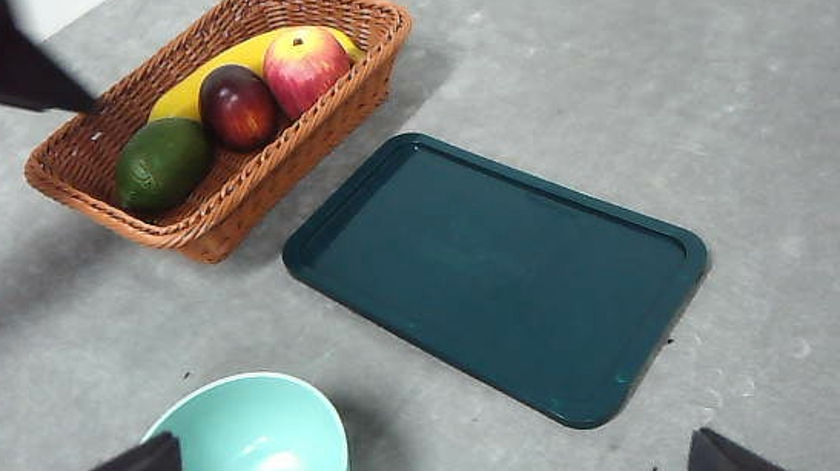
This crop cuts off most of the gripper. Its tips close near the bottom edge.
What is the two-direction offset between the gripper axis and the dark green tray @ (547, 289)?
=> 74 mm to the right, then 95 mm down
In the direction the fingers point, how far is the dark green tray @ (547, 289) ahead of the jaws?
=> 321 mm
